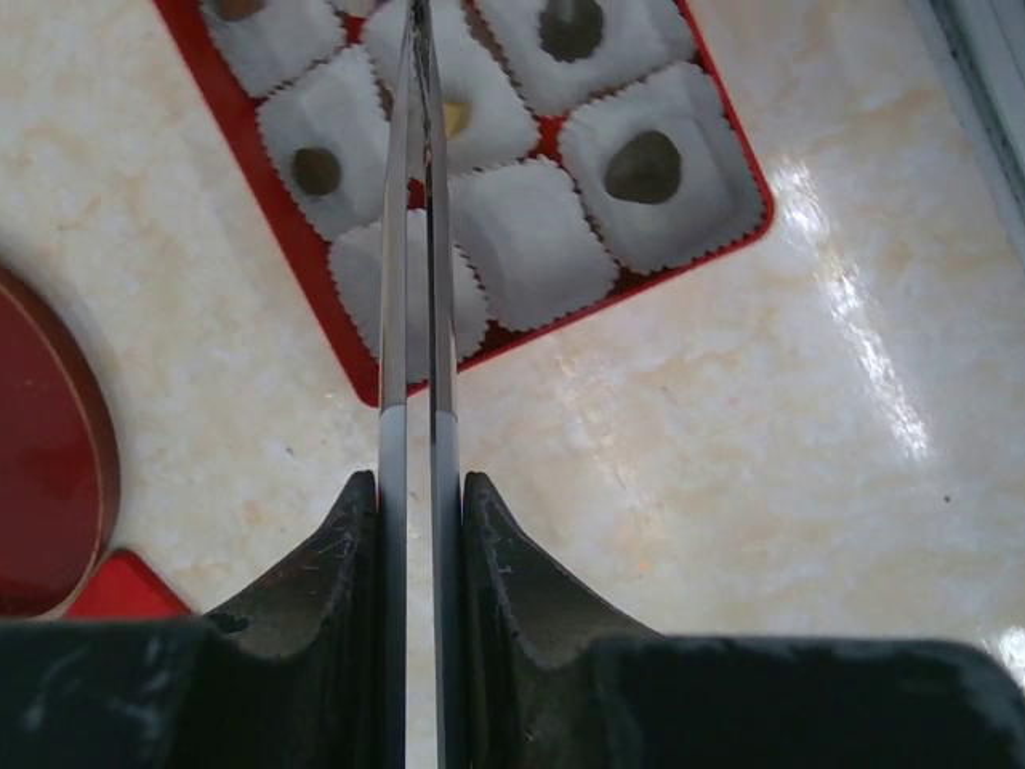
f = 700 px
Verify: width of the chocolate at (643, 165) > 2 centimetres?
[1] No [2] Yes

2

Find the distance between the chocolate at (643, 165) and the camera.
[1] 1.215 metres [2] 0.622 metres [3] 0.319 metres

3

